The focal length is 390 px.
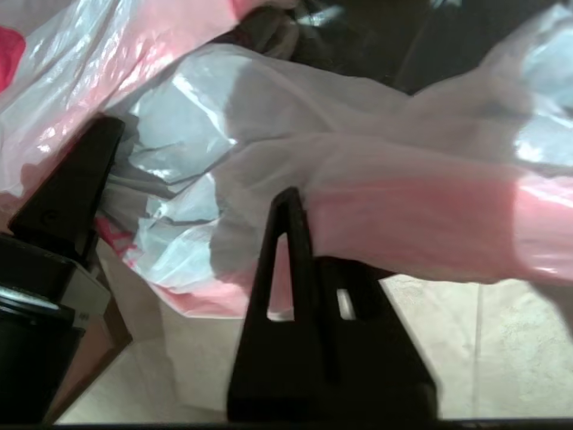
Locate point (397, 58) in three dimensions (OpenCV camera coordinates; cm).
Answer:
(11.3, -16.0, 40.1)

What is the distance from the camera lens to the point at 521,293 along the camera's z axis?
18.21 inches

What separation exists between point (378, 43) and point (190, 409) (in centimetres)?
73.8

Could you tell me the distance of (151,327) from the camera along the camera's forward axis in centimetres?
71.2

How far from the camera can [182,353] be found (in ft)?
2.34

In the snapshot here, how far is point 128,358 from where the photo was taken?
77.7 centimetres

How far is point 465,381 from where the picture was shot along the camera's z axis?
1.759ft

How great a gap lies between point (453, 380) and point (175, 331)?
460 millimetres

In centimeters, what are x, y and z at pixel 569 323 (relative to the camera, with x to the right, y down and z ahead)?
(32.9, 12.6, 45.9)

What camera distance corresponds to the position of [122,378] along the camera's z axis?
31.95 inches

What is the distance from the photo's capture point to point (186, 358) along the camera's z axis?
0.71 m

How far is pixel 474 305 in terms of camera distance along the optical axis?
0.49 meters

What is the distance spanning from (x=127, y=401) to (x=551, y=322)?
2.682 ft

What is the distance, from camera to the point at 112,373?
2.678 feet

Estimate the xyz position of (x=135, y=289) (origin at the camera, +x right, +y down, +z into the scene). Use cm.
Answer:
(-27.2, 13.4, 68.6)
